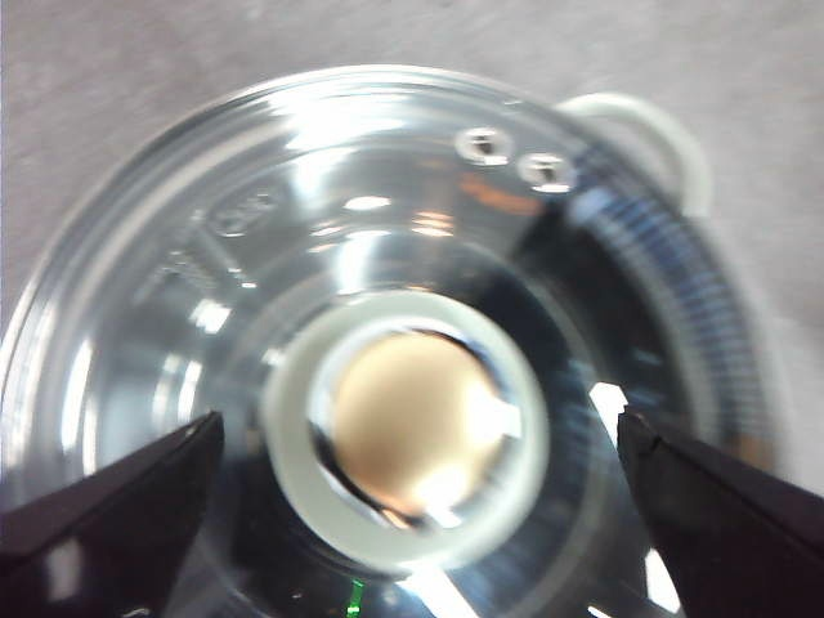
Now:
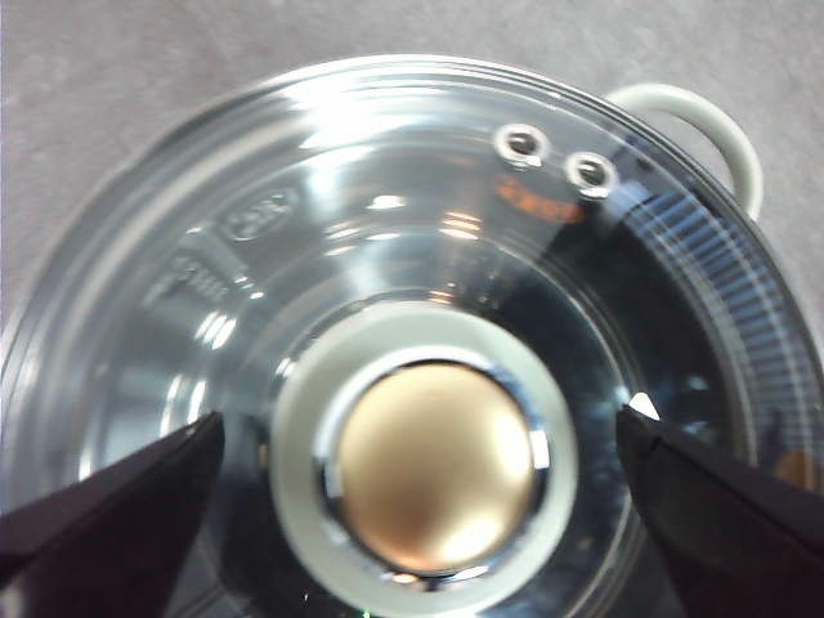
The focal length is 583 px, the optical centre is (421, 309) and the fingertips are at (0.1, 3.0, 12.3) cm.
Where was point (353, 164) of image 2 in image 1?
[332, 166]
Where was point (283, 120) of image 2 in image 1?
[265, 125]
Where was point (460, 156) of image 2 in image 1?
[429, 158]
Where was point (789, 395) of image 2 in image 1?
[738, 386]
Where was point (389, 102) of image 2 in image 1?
[361, 108]
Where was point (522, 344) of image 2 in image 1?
[495, 326]
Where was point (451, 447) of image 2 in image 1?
[430, 404]
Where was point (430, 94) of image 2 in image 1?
[399, 101]
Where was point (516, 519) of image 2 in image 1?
[486, 468]
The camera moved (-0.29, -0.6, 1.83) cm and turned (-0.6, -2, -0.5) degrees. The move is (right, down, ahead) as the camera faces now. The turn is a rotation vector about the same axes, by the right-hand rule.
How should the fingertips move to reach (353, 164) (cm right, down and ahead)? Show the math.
Match in image 1: (332, 166)
Lens distortion: small
Corrected for the turn = (332, 166) rotated by (0.6, 2, 0.5) degrees = (354, 160)
Disparity in y = 160 - 164 = -4 px, too small to triangulate
Depth ≈ 20.2 cm
Right of the camera = (x - centre x) * depth / focal length = (353 - 421) * 20.2 / 583 = -2.4 cm
Down from the camera = (y - centre y) * depth / focal length = (164 - 309) * 20.2 / 583 = -5.0 cm
Offset = (right, down, depth) - fingertips = (-2.4, -5.0, 20.2) - (0.1, 3.0, 12.3) = (-2.5, -8.0, 7.9) cm
Would the fingertips close on that exact spot? no
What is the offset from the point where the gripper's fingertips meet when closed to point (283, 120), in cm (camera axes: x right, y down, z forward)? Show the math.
Match in image 1: (265, 125)
Lens distortion: small
Corrected for the turn = (265, 125) rotated by (0.6, 2, 0.5) degrees = (288, 119)
Disparity in x = 288 - 283 = 5 px, too small to triangulate
Depth ≈ 19.0 cm
Right of the camera = (x - centre x) * depth / focal length = (283 - 421) * 19.0 / 583 = -4.5 cm
Down from the camera = (y - centre y) * depth / focal length = (120 - 309) * 19.0 / 583 = -6.2 cm
Offset = (right, down, depth) - fingertips = (-4.5, -6.2, 19.0) - (0.1, 3.0, 12.3) = (-4.6, -9.2, 6.7) cm
Would the fingertips close on that exact spot? no
